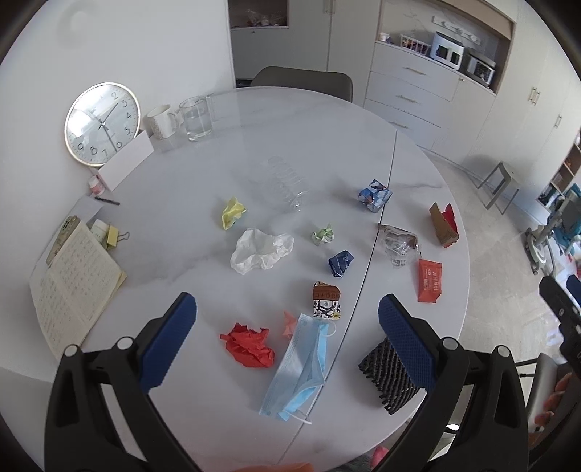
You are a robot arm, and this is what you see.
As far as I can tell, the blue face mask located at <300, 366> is 282 millimetres from the camera.
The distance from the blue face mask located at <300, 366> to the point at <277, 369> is 36 millimetres.
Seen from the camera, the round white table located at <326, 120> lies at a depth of 651 millimetres.
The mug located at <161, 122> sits 564 millimetres from the camera.
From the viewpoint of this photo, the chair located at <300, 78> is 803 millimetres away.
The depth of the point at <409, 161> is 550 millimetres.
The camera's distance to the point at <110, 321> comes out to 306 millimetres.
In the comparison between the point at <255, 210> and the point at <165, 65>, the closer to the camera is the point at <255, 210>.
